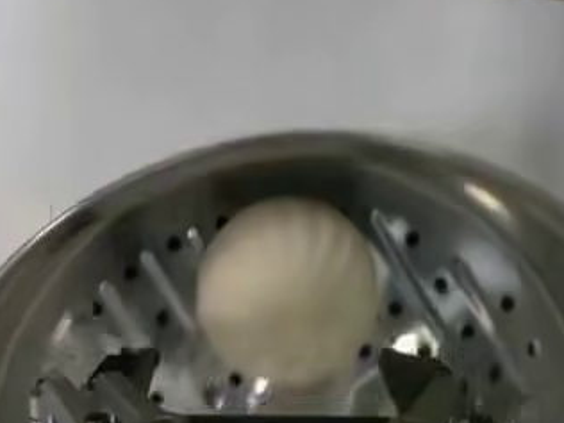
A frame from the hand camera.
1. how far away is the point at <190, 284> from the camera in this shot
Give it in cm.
Roughly 26.4 cm from the viewpoint.
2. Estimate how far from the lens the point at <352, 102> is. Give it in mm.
Close to 415 mm.
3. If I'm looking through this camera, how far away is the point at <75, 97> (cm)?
Somewhere near 39.3 cm.
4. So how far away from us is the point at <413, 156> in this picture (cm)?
About 21.0 cm from the camera.
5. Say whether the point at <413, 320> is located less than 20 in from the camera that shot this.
yes
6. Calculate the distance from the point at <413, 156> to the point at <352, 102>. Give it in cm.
21.2 cm or so.
